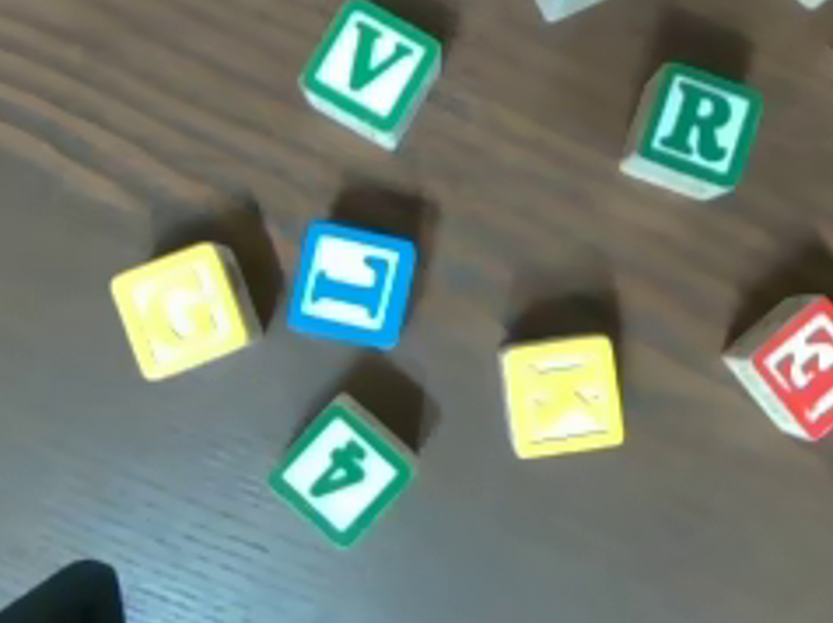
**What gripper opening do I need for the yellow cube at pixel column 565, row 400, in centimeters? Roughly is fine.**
Approximately 3 centimeters.

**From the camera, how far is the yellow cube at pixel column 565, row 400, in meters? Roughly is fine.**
Approximately 0.31 meters.

